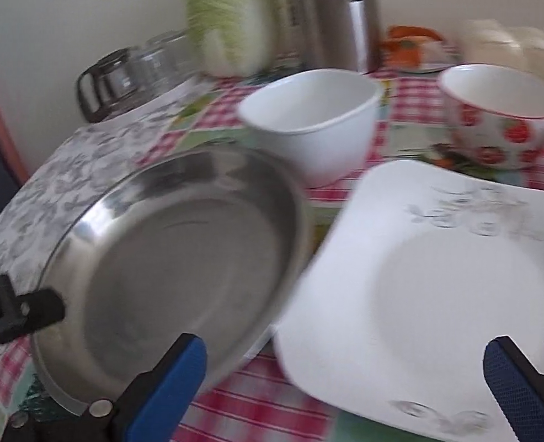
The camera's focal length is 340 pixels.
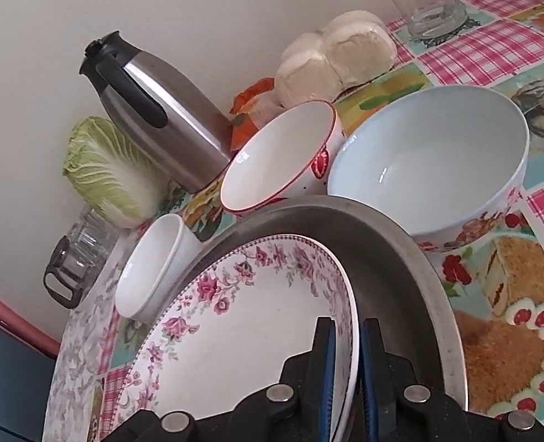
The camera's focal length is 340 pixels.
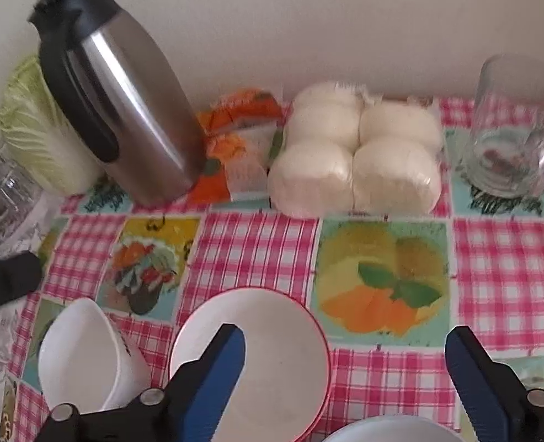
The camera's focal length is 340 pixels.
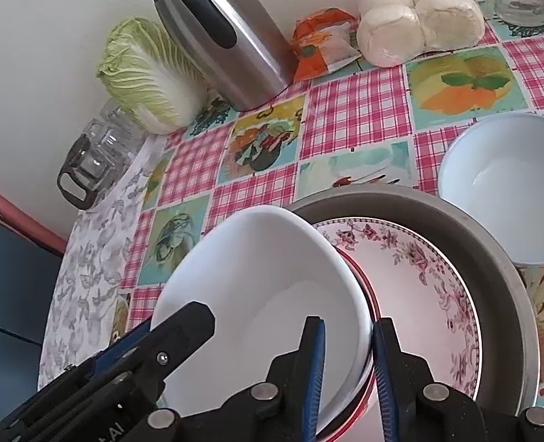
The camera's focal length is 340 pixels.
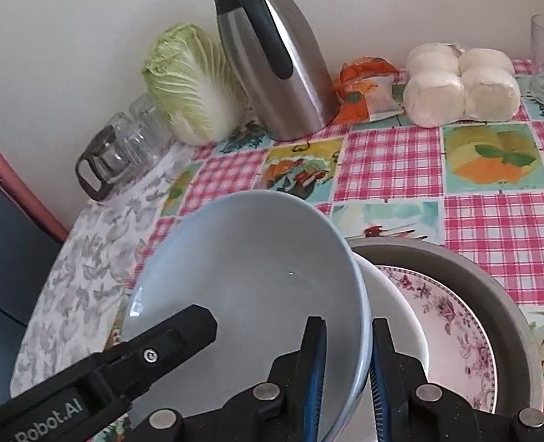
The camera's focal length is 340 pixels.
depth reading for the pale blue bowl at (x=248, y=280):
151 mm
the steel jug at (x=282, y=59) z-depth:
358 mm
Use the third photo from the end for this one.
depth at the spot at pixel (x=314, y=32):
369 mm
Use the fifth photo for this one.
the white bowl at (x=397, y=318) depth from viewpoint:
131 mm
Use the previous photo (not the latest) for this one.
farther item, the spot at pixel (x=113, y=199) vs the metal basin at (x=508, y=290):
The spot at pixel (x=113, y=199)
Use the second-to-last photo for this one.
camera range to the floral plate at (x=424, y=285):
185 mm
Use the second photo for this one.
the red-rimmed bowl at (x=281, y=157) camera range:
292 mm
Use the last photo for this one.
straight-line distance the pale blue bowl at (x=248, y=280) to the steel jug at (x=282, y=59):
296 mm
